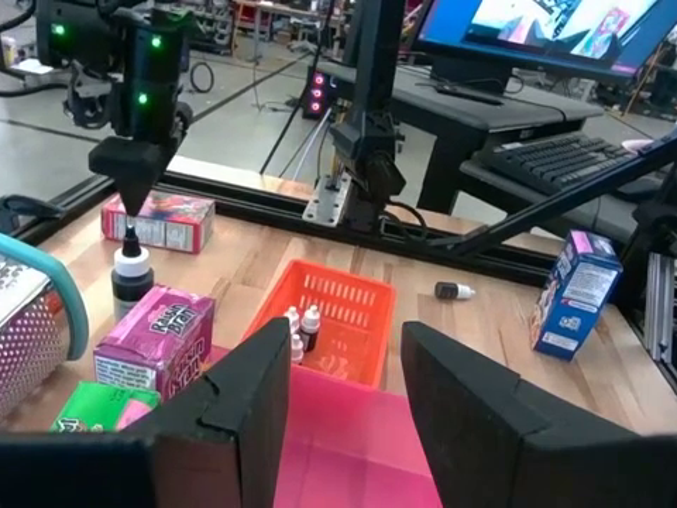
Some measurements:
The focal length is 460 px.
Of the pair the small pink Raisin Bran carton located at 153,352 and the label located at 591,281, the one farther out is the label.
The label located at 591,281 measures 3.7 centimeters across.
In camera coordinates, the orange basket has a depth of 47.7 centimeters.
